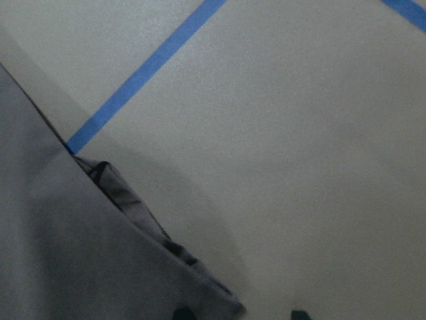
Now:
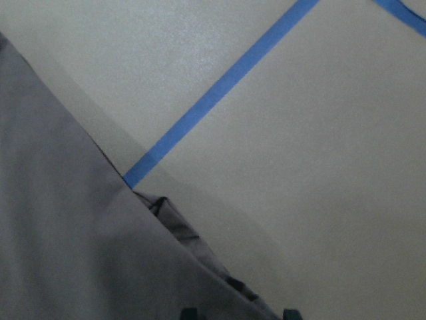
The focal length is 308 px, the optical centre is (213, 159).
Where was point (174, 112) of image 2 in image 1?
[119, 75]
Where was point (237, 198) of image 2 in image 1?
[181, 162]
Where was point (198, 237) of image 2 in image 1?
[139, 202]
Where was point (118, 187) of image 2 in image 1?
[55, 149]
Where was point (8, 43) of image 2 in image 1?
out of view
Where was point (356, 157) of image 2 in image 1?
[300, 118]
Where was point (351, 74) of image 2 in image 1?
[298, 34]
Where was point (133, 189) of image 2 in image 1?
[74, 155]
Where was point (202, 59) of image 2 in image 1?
[149, 20]
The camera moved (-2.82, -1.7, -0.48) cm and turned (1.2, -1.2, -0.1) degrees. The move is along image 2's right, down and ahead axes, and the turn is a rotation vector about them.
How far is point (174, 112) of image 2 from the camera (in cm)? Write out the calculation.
In image 1: (119, 75)
Lens distortion: small
Without the rotation = (119, 75) rotated by (-1.2, 1.2, 0.1) degrees = (127, 82)
Parallax in x = 127 − 174 = -47 px
Pixels from centre = 127 − 213 = -86 px
Depth = (focal length × move right − pixels from centre × move ahead) ÷ parallax = (308 × (-2.82) − (-86) × (-0.48)) ÷ (-47) = (-868.56 − 41.28) ÷ (-47) = -909.84 ÷ (-47) = 19.4 cm
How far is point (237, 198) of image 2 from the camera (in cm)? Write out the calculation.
In image 1: (181, 162)
Lens distortion: small
Without the rotation = (181, 162) rotated by (-1.2, 1.2, 0.1) degrees = (187, 168)
Parallax in x = 187 − 237 = -50 px
Pixels from centre = 187 − 213 = -26 px
Depth = (focal length × move right − pixels from centre × move ahead) ÷ parallax = (308 × (-2.82) − (-26) × (-0.48)) ÷ (-50) = (-868.56 − 12.48) ÷ (-50) = -881.04 ÷ (-50) = 17.6 cm
